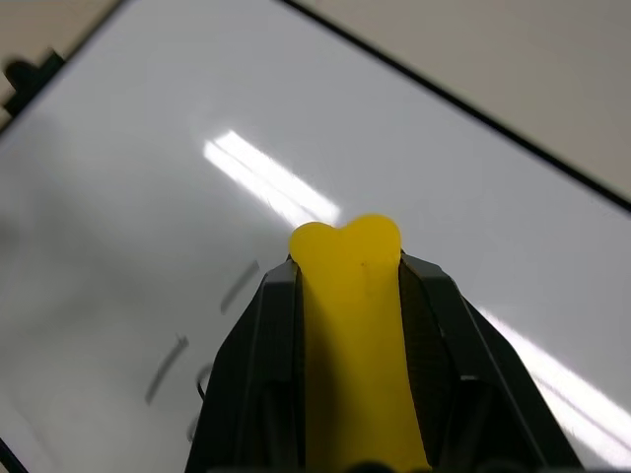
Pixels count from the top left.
Distance from the surface at x=345, y=248 to the surface at x=438, y=296?

~1.1 inches

Would the surface at x=378, y=382 be more than 6 inches from the camera in this shot? Yes or no?

no

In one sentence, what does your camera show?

It shows a yellow object between my black gripper jaws, in front of a shiny white board that has some dark pen-like strokes on it.

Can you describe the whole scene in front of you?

Your black gripper jaws are on either side of a yellow object with a two-lobed, rounded top. Beyond it is a glossy white board with a few dark marks and bright reflections of lights. The board has a dark edge, and past it is a plain beige surface.

What distance separates the surface at x=248, y=374 from the camera?

~2.4 inches

I'm wondering how far the eraser at x=357, y=325 is from the surface at x=248, y=374.

~1.3 inches

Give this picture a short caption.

Yellow object gripped over a marked whiteboard

